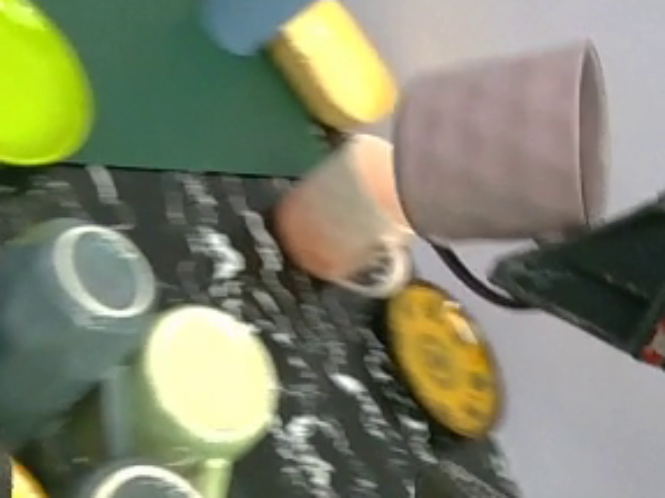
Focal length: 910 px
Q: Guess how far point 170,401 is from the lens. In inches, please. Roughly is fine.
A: Roughly 16 inches.
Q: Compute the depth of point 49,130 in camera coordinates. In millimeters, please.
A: The camera is 566 millimeters from point 49,130.
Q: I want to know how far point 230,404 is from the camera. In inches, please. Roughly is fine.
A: Close to 17 inches.
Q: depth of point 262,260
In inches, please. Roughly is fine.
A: Close to 27 inches.
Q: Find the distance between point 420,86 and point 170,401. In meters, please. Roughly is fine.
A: roughly 0.19 meters
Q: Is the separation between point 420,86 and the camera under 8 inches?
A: No
